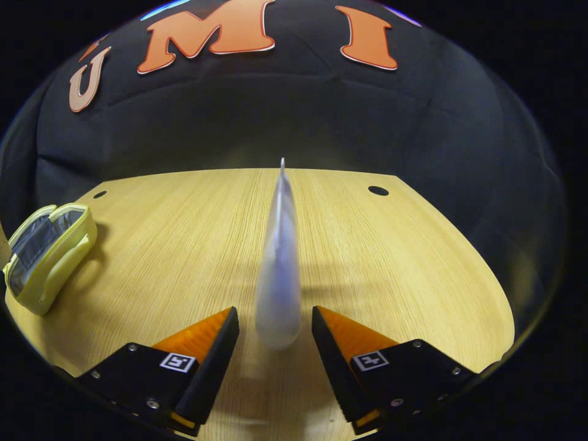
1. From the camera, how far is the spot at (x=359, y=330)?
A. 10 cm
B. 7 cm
A. 10 cm
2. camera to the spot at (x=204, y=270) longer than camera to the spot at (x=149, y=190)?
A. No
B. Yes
A. No
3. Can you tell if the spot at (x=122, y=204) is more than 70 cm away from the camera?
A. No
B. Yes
A. No
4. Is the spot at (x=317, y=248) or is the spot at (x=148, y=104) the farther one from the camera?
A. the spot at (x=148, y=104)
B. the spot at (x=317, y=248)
A. the spot at (x=148, y=104)
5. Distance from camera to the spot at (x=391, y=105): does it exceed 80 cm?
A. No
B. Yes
A. No
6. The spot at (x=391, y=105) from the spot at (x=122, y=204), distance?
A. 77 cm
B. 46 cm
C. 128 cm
A. 77 cm
